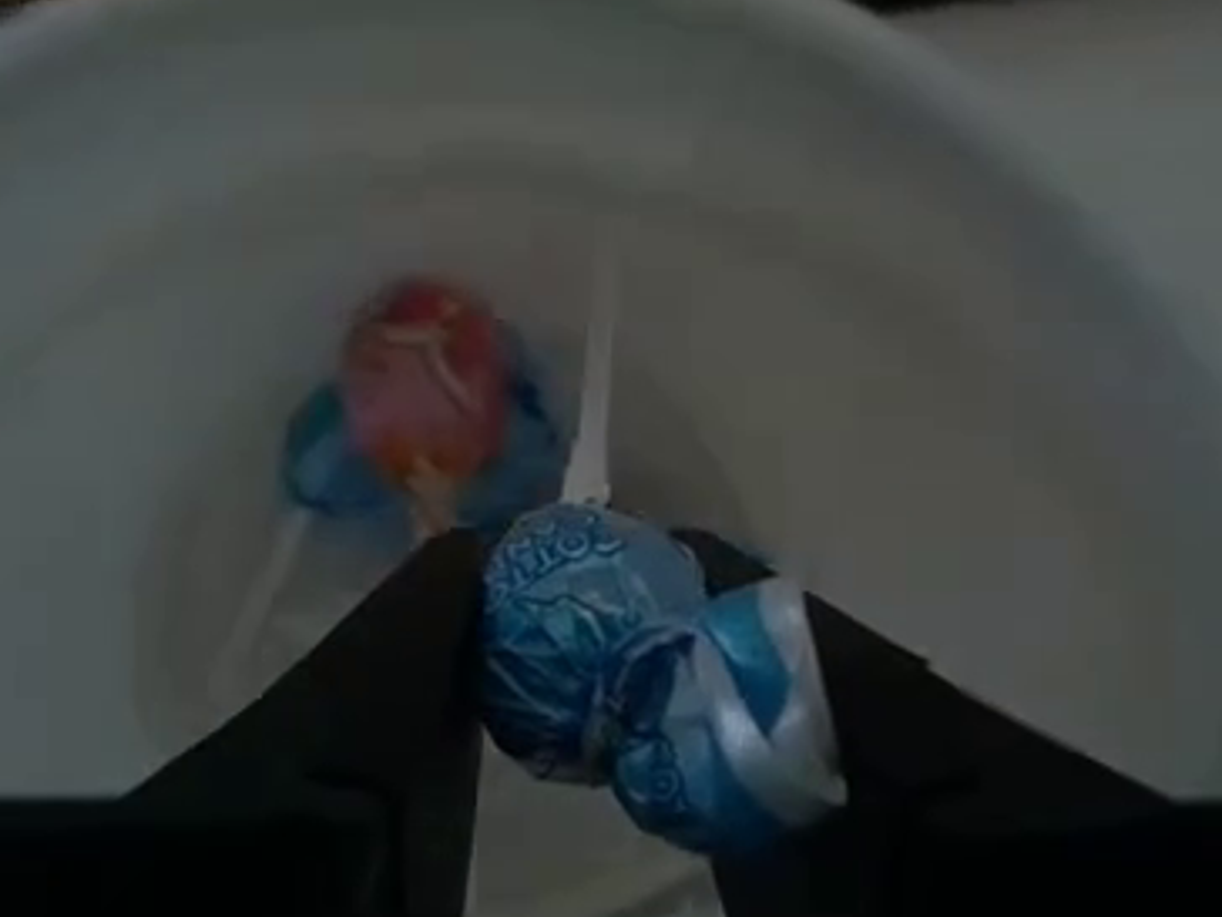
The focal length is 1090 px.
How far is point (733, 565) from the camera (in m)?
0.10
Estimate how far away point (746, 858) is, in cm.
7.7
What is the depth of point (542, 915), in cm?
19.3
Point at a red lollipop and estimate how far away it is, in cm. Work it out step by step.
Location: (421, 384)
Endpoints: (347, 404), (505, 404)
Size in pixels = 505 - 347 = 158 px
Real size ~ 2.5 cm
Depth = focal length * real size / size in pixels = 1090 * 2.5 / 158 = 17.2 cm
